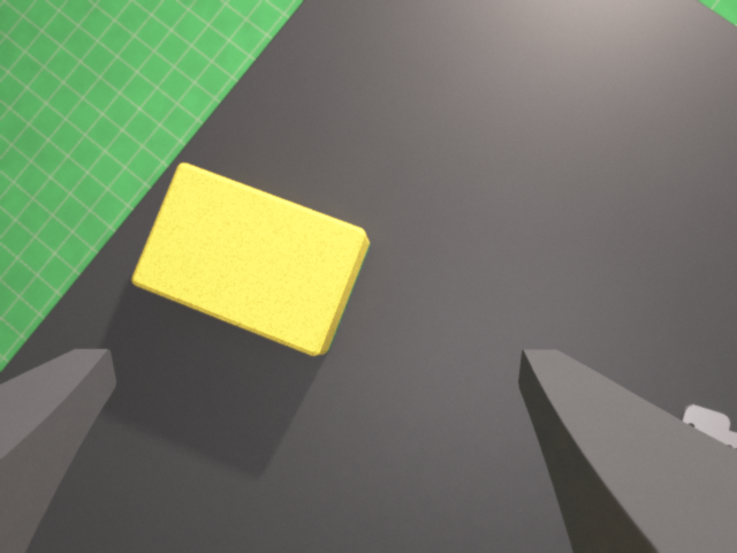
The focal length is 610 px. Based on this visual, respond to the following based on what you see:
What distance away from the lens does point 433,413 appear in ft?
1.03

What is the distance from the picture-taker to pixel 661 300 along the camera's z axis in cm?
31.0

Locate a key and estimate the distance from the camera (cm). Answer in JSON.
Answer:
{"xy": [709, 424], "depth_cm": 30.0}

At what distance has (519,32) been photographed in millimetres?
329

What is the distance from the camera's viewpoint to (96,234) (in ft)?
4.02

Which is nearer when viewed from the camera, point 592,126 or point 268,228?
point 268,228

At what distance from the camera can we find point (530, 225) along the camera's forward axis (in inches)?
12.54

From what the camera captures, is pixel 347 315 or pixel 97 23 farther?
pixel 97 23

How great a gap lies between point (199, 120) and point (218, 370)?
3.321 ft

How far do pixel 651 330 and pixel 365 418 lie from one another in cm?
15.2

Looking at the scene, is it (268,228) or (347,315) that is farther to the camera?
(347,315)

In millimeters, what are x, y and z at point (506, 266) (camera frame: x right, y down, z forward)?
(72, -5, 317)

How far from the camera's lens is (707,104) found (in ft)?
1.04

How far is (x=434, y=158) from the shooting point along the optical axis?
32.6cm

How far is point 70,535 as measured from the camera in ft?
1.05

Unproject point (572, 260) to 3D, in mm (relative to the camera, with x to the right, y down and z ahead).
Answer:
(106, -8, 315)

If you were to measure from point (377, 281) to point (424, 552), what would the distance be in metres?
0.14

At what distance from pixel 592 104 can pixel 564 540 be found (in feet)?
0.73

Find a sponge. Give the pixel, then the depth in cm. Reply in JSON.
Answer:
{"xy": [252, 259], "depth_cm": 29.0}
